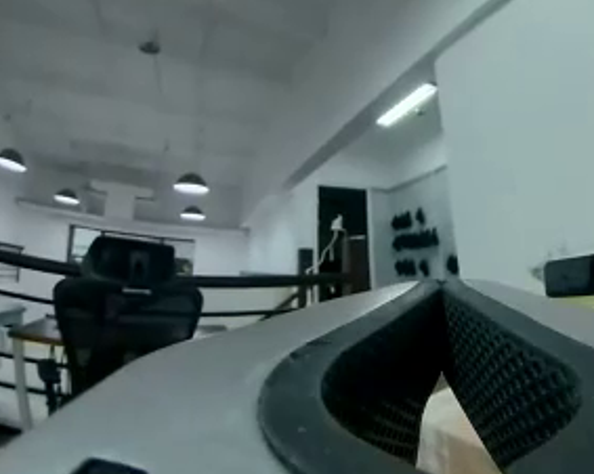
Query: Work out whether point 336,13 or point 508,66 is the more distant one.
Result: point 336,13
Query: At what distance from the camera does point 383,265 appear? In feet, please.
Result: approx. 15.4 feet
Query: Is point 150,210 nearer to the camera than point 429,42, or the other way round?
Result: point 429,42
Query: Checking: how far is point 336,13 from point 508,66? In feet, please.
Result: approx. 7.7 feet
